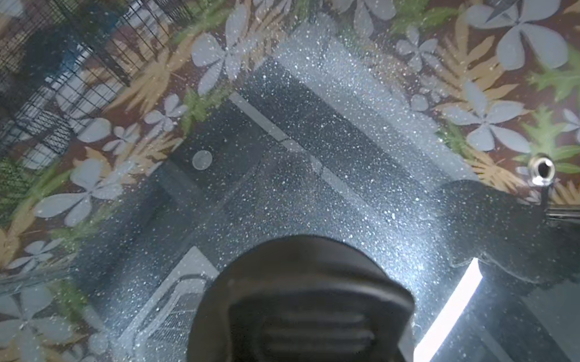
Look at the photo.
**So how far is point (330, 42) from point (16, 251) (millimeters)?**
187 millimeters

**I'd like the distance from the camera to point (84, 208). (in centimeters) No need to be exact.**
21 centimeters

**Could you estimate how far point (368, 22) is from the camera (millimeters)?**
197 millimeters

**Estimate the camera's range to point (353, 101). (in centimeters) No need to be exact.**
21 centimeters

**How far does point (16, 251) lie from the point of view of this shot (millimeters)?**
196 millimeters

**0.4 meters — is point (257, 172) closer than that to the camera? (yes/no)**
yes

